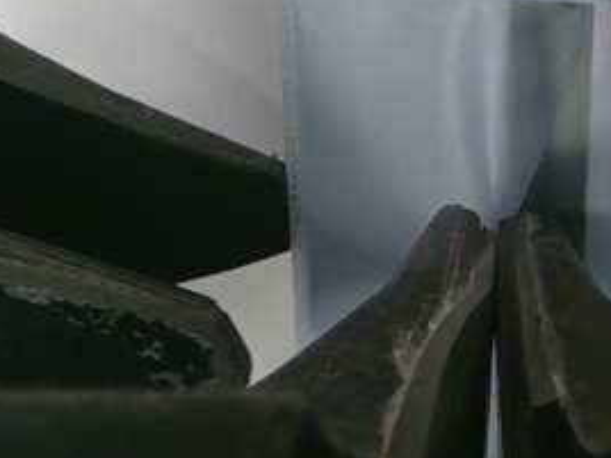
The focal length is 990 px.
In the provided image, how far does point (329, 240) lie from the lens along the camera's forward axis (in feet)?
0.58

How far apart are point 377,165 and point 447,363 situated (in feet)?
0.25

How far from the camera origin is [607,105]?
0.14 m

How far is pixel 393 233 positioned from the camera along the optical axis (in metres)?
0.17

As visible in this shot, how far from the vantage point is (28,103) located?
188mm

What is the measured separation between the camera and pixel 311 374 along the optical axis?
0.09 m

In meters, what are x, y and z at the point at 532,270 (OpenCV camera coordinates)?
(0.027, 0.005, 0.114)

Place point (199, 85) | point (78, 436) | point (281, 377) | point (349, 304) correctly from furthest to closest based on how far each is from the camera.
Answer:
point (199, 85) > point (349, 304) > point (281, 377) > point (78, 436)

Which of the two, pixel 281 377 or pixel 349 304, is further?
pixel 349 304

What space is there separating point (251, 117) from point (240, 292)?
50 mm

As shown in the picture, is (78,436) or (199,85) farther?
(199,85)

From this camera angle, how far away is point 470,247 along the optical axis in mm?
127

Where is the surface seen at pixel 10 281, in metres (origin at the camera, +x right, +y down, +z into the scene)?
(-0.038, 0.006, 0.142)

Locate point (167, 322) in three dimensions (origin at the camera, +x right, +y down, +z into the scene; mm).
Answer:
(-18, 13, 145)

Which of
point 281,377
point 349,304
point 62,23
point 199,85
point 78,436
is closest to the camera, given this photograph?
point 78,436

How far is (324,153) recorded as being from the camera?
0.17m

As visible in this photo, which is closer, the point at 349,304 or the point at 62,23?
the point at 349,304

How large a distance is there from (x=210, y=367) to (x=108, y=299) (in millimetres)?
17

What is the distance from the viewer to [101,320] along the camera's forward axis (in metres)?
0.14

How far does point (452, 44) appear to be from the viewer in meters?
0.15

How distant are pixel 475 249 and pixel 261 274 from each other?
139mm

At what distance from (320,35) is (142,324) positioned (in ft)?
0.18

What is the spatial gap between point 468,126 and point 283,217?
0.05 m
